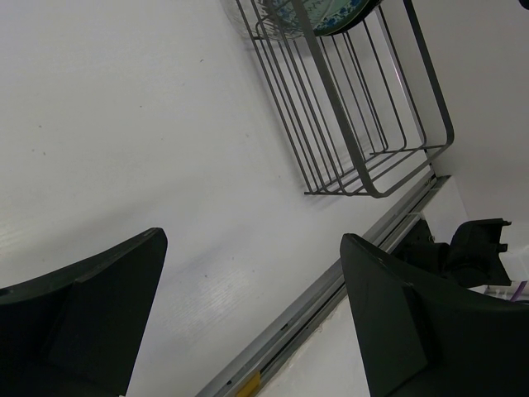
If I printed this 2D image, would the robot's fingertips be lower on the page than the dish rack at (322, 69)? Yes.
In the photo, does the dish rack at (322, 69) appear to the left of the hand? no
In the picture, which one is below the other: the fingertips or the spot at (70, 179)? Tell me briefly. In the picture, the fingertips are below the spot at (70, 179).
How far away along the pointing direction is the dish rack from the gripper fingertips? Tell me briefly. About 19.6 centimeters.
